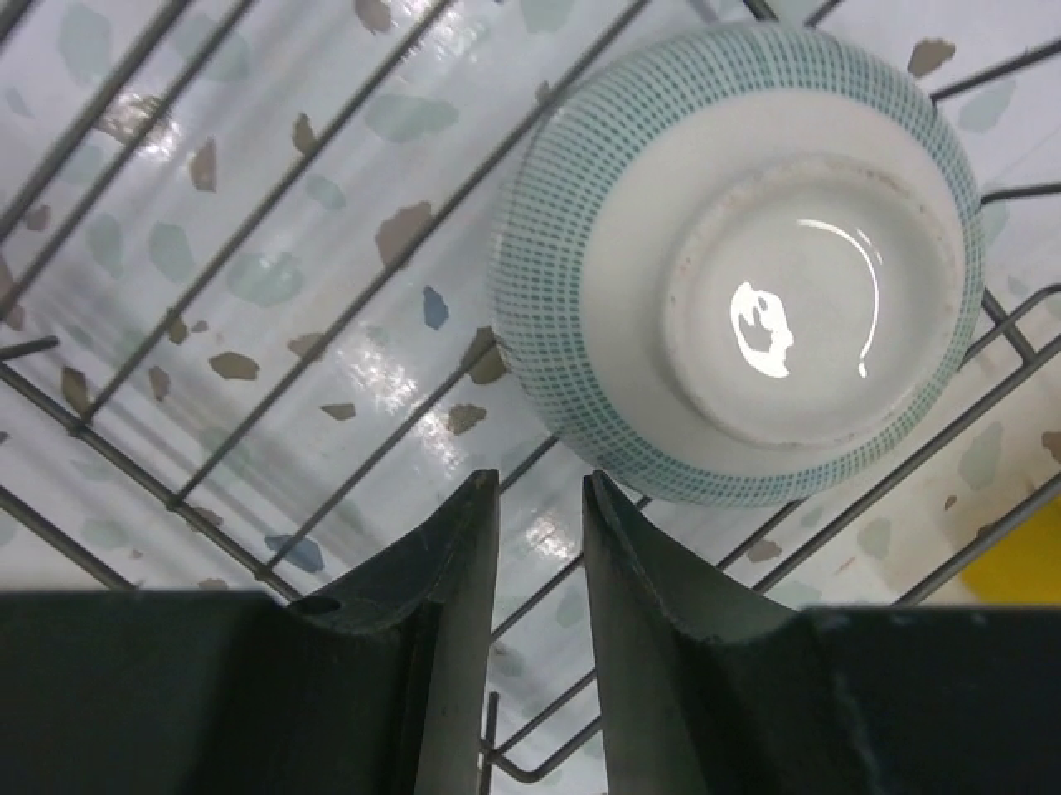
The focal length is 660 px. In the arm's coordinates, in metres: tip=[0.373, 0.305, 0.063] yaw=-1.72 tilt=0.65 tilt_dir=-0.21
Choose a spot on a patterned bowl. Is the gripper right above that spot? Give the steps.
Patterned bowl: pixel (738, 264)
Where the gripper would land: (531, 431)
Error right in the picture ≈ 0.032 m
Error up in the picture ≈ 0.050 m
Picture right, in the arm's axes = (cos(yaw), sin(yaw)) = (cos(-1.72), sin(-1.72)) = (-0.149, -0.989)
Picture up, in the arm's axes = (-sin(yaw), cos(yaw)) = (0.989, -0.149)
Move = error right * picture right + error up * picture up = 0.032 * (-0.149, -0.989) + 0.050 * (0.989, -0.149) = (0.045, -0.039) m
New position = tip + move = (0.373, 0.305) + (0.045, -0.039) = (0.418, 0.266) m
Length of the move = sqrt(0.045^2 + (-0.039)^2) = 0.060 m
Lined up (within 0.02 m)? 0.060 >= 0.02, so no
